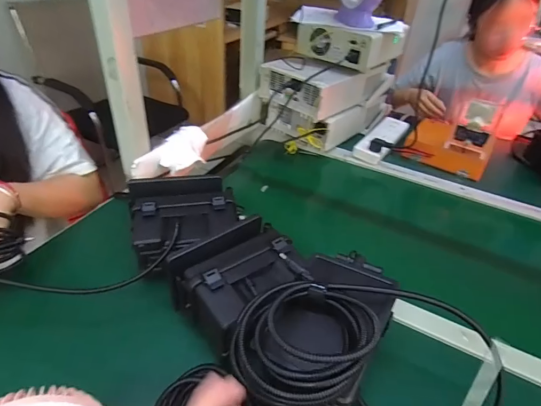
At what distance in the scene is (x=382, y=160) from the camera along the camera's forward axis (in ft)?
3.162

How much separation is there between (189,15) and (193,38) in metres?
1.193

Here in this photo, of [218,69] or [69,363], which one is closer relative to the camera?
[69,363]

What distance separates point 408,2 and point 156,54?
1.457 metres

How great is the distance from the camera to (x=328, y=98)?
33.77 inches

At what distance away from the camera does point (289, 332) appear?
424 mm

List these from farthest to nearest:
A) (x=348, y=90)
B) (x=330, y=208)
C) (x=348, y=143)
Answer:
1. (x=330, y=208)
2. (x=348, y=143)
3. (x=348, y=90)

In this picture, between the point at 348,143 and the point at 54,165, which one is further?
the point at 348,143

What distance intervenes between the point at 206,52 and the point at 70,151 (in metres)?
1.402

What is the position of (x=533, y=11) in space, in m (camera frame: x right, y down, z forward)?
(0.663, -0.483, 0.900)

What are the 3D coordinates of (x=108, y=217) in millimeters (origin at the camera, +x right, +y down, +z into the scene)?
(-341, 30, 756)

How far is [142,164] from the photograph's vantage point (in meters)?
0.706

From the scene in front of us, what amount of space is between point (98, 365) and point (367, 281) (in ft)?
1.564

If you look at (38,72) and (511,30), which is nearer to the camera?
(511,30)

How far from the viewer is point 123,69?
60.6 cm

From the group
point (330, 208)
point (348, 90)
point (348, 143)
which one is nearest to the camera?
point (348, 90)

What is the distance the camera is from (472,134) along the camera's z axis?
35.35 inches

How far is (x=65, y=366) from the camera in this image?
0.579m

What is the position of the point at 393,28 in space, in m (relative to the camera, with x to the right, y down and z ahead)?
(0.320, -0.456, 0.928)

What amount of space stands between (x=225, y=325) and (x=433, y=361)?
1.178 ft

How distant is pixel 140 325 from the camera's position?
0.666m

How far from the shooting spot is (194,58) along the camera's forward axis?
77.16 inches

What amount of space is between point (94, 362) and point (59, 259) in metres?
0.207
